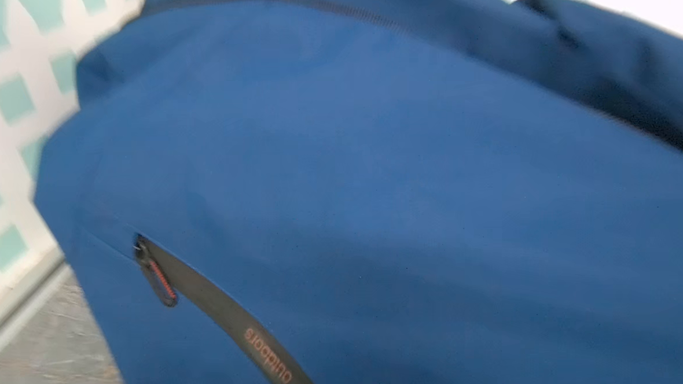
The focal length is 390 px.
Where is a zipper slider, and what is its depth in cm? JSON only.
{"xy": [169, 298], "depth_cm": 17.3}
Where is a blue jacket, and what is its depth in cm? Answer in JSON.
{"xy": [513, 208], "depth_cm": 13.8}
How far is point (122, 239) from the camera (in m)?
0.184
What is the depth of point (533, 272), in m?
0.130
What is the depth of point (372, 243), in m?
0.146
